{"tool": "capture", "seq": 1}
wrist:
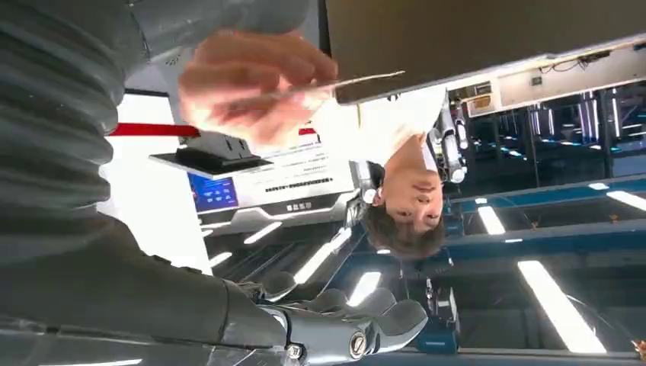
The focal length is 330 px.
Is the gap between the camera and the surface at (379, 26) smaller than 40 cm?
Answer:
yes
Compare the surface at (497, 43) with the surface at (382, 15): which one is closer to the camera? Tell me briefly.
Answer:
The surface at (497, 43) is closer to the camera.
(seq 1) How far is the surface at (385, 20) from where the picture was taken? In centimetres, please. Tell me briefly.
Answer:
Maybe 22.9 cm.
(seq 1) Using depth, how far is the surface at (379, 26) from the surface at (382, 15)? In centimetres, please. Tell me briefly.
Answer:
I'd say 0.8 cm.
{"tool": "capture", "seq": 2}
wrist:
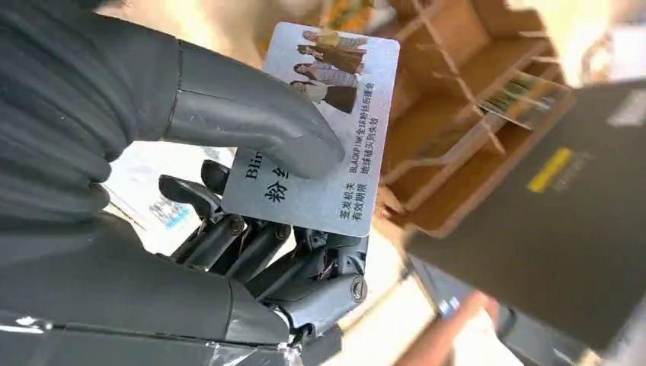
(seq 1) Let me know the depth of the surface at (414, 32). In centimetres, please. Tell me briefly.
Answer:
The surface at (414, 32) sits about 22.0 cm away.
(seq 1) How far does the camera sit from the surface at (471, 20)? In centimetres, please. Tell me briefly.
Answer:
Depth: 20.7 cm.
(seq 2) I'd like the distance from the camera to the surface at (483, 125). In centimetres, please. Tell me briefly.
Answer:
The camera is 29.6 cm from the surface at (483, 125).
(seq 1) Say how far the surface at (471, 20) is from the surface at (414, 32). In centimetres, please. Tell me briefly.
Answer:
It comes to 3.5 cm.
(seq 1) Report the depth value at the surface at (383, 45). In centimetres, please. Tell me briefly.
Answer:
About 22.8 cm.
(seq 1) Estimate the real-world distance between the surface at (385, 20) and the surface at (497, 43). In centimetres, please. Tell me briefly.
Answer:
About 7.5 cm apart.
